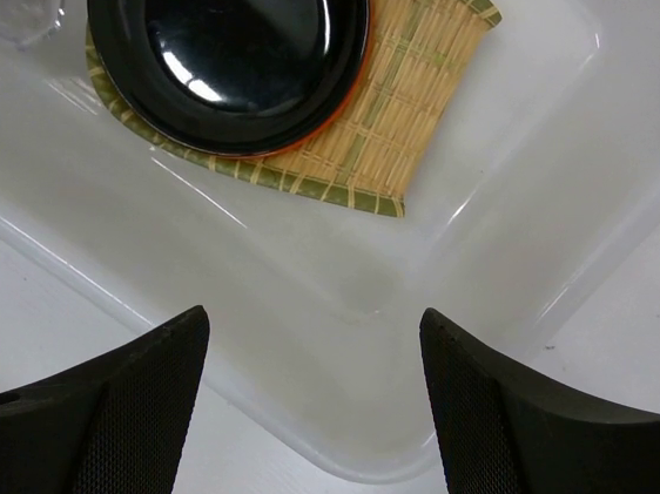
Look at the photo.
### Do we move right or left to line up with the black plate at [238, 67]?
Should be left.

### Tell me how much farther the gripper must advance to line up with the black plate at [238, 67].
About 16.7cm along the axis.

